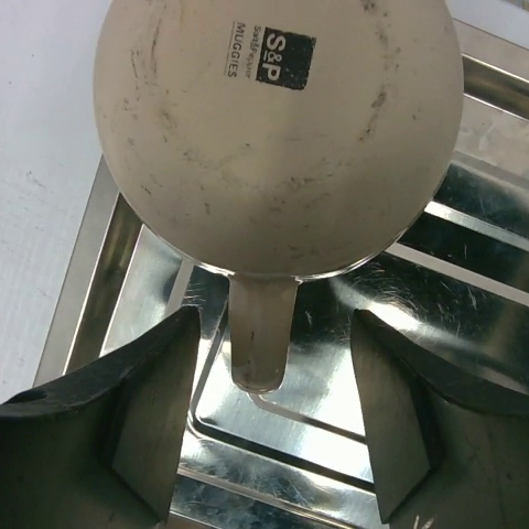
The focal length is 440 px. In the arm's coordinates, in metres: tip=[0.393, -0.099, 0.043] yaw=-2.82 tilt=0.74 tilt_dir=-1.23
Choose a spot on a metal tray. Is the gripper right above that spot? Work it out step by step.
Metal tray: at (511, 278)
Spot straight below the gripper: (274, 317)
Error right in the image ≈ 0.101 m
Error up in the image ≈ 0.008 m
Image right, in the arm's axes = (cos(yaw), sin(yaw)) = (cos(-2.82), sin(-2.82)) = (-0.949, -0.316)
Image up, in the arm's axes = (-sin(yaw), cos(yaw)) = (0.316, -0.949)
Move = error right × image right + error up × image up = 0.101 × (-0.949, -0.316) + 0.008 × (0.316, -0.949) = (-0.093, -0.040) m
Target = tip + move = (0.393, -0.099) + (-0.093, -0.040) = (0.300, -0.139) m
Length of the move = √((-0.093)² + (-0.040)²) = 0.101 m
Lined up (within 0.02 m)? 0.101 ≥ 0.02, so no
